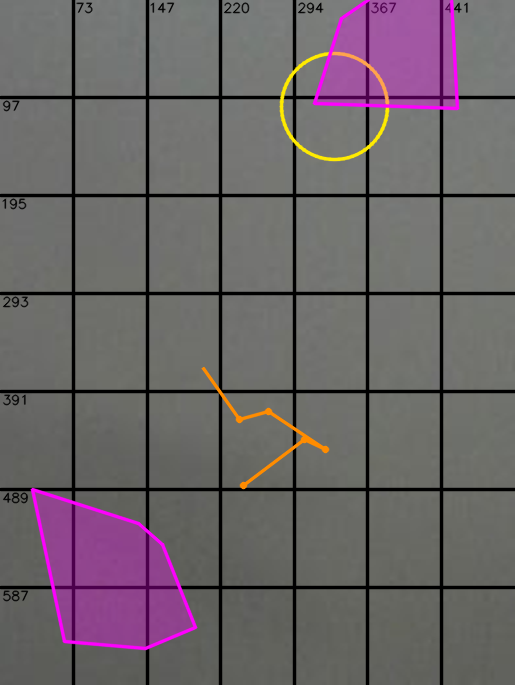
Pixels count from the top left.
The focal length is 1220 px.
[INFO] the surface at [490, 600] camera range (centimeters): 28.8
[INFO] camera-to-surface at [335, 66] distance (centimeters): 30.7
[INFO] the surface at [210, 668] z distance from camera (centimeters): 29.1
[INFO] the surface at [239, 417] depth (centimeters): 29.8
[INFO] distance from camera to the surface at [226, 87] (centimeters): 30.8
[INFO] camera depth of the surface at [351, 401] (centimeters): 29.6
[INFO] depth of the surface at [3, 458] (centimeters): 30.0
